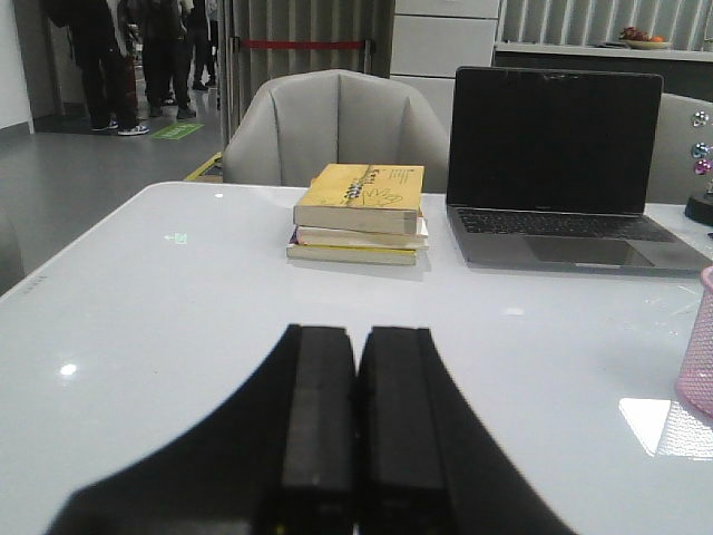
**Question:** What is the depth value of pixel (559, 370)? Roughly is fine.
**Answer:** Roughly 46 centimeters from the viewpoint.

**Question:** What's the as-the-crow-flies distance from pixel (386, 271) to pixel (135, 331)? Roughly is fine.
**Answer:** About 27 centimeters apart.

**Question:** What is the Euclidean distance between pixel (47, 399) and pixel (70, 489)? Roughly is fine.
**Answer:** I'd say 10 centimeters.

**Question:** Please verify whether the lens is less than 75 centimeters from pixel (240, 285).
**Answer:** yes

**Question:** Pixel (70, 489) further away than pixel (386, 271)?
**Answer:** no

